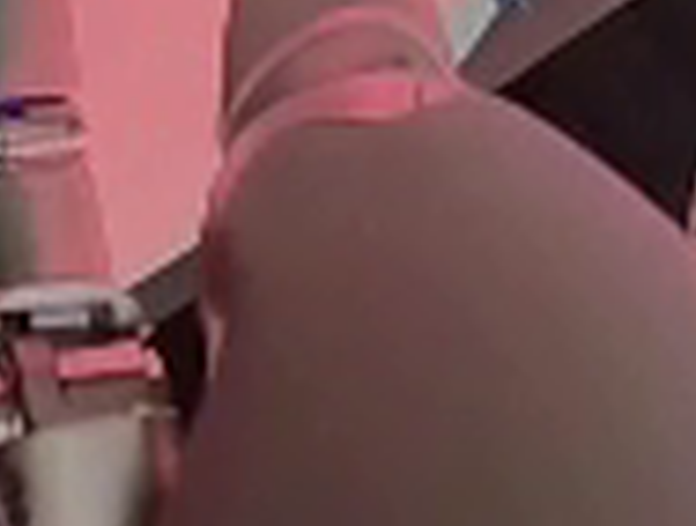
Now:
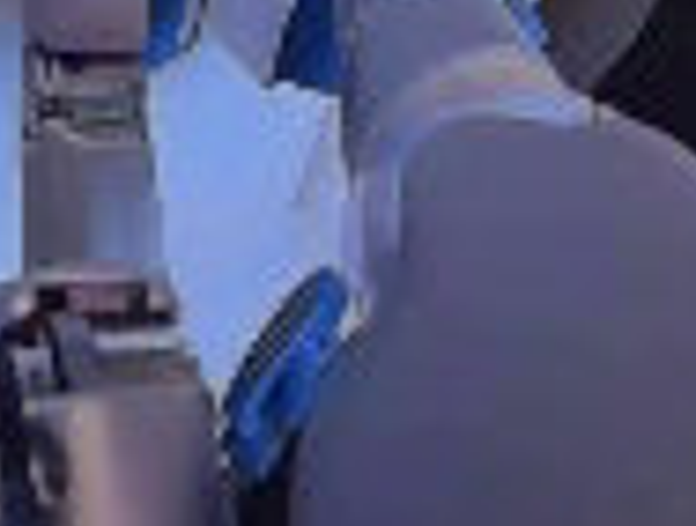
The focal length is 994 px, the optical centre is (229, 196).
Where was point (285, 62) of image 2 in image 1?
out of view
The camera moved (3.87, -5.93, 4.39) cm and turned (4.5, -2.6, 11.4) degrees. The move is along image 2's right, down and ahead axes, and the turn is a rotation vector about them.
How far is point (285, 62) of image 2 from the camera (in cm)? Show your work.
Match in image 1: out of view, so can't triangulate
Depth by eye: about 17.1 cm
